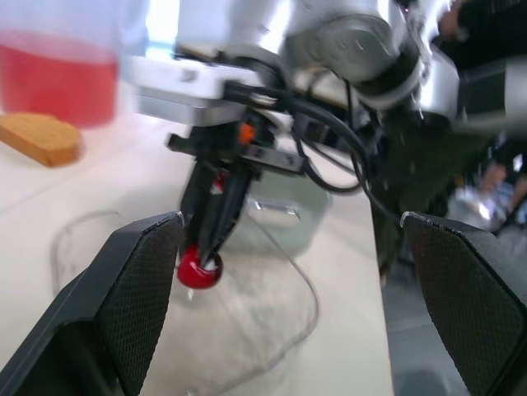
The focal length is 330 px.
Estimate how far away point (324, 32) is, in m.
0.214
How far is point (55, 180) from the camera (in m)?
0.379
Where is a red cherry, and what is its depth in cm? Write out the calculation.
Position in the image: (193, 275)
Edge pixels: (181, 261), (220, 277)
Size in pixels = sqrt((220 - 181)**2 + (277 - 261)**2) = 42 px
Actual size ~ 2.8 cm
Depth = focal length * actual size / size in pixels = 330 * 2.8 / 42 = 22.0 cm
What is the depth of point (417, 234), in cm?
9.4
